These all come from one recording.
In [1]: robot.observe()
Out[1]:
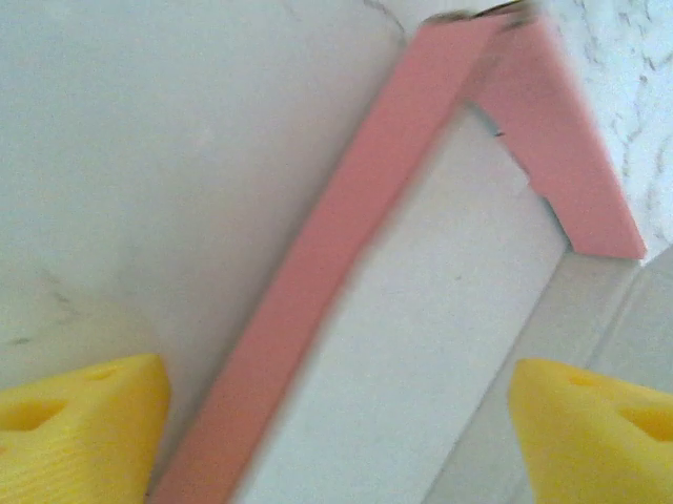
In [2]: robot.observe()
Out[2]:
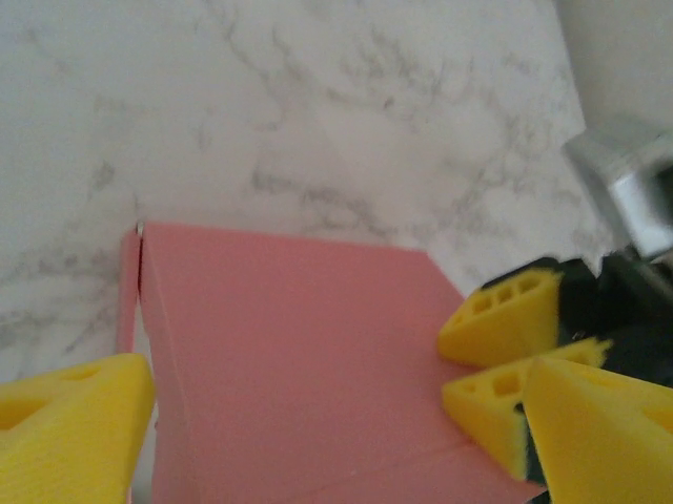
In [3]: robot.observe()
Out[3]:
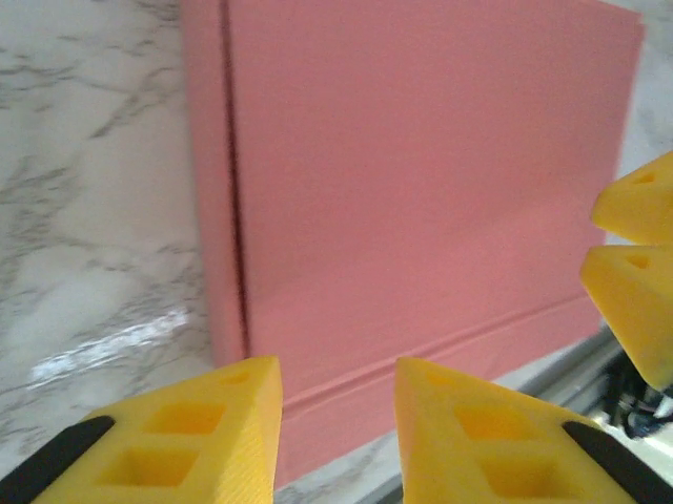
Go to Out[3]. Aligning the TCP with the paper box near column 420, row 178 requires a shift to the right.
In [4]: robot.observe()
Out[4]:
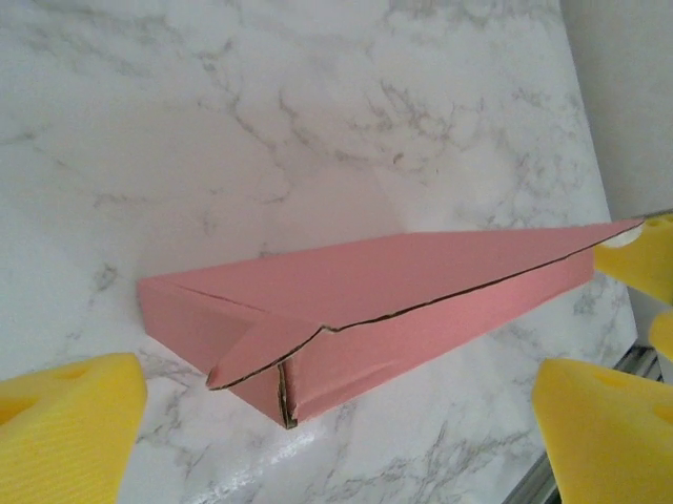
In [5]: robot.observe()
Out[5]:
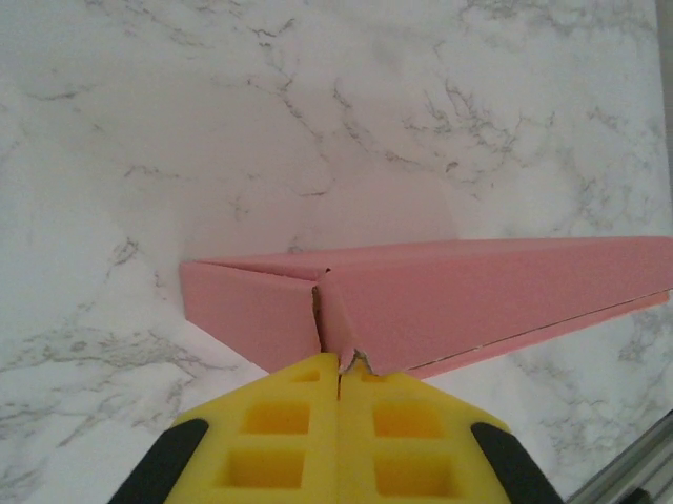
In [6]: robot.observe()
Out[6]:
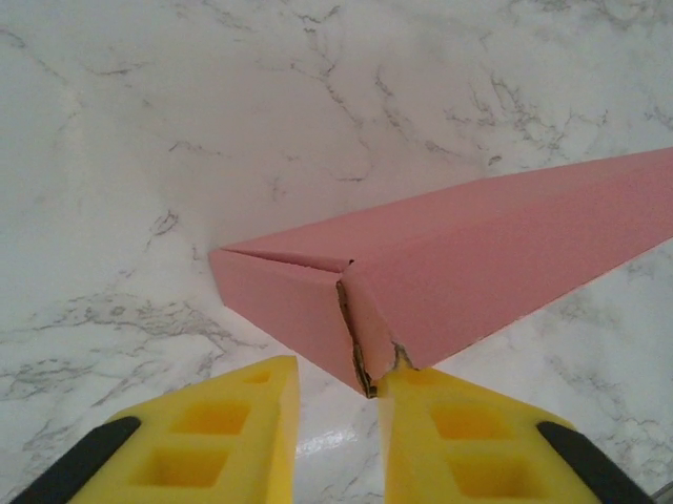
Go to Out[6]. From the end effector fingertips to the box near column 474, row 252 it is 4.4 cm.
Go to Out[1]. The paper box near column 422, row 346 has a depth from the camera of 14.9 cm.
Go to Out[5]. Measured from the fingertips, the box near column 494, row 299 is 5.6 cm away.
